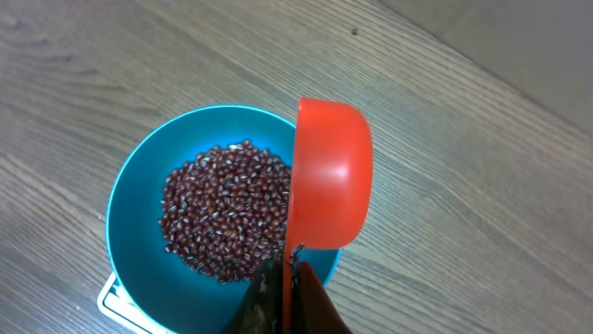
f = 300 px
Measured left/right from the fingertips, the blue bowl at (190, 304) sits 8 cm left.
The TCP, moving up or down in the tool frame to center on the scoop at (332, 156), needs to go 3 cm up.
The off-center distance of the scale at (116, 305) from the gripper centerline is 17 cm left.
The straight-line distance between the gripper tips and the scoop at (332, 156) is 4 cm.
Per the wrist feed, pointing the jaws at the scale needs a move down.
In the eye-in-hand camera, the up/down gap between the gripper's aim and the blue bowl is 12 cm down.
